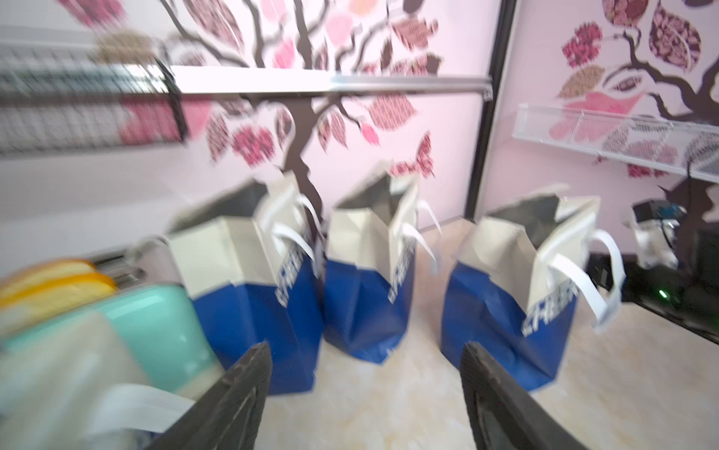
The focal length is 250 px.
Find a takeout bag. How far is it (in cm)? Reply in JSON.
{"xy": [373, 236], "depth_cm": 34.1}
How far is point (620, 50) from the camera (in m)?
0.551
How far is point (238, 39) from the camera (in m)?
0.440
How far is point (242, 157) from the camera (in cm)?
51.6
